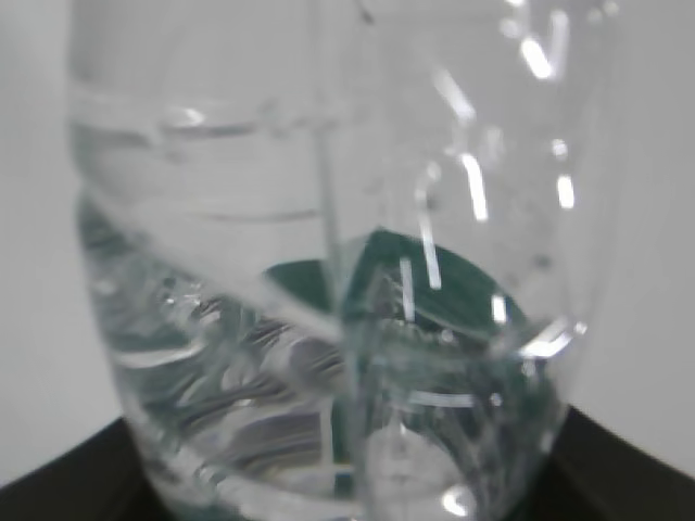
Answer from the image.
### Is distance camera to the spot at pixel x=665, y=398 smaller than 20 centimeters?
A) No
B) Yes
A

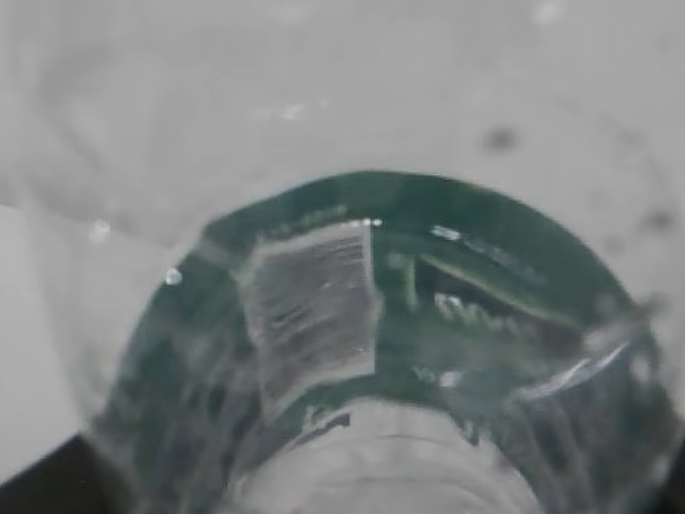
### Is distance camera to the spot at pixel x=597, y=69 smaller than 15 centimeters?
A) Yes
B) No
B

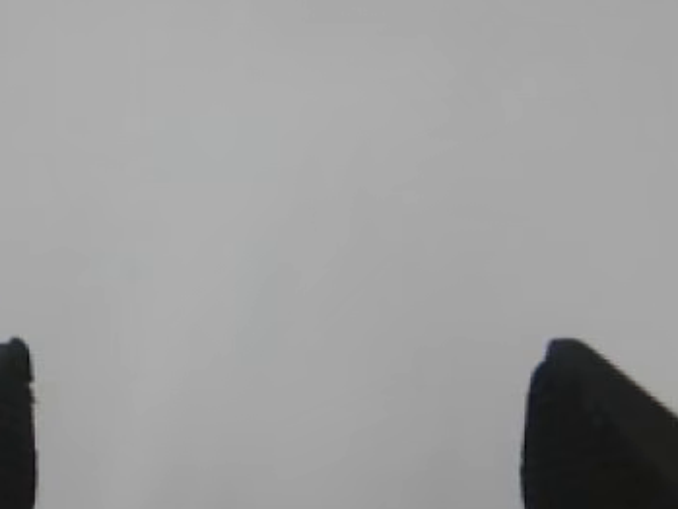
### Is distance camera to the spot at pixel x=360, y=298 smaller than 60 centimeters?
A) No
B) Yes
B

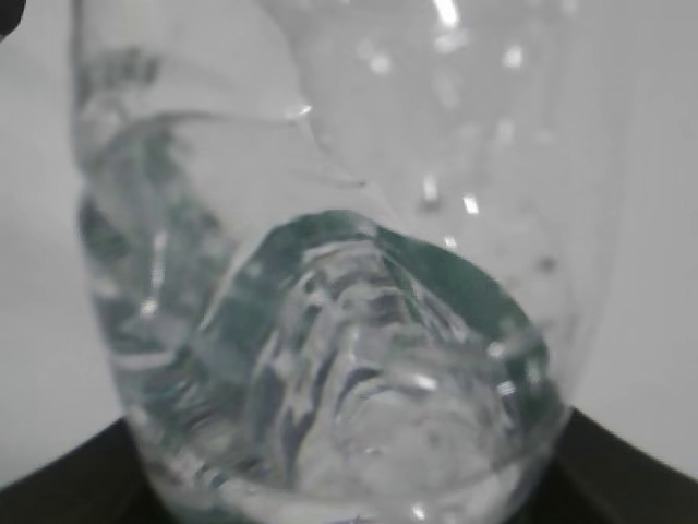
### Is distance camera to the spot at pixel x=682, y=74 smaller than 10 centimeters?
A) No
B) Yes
A

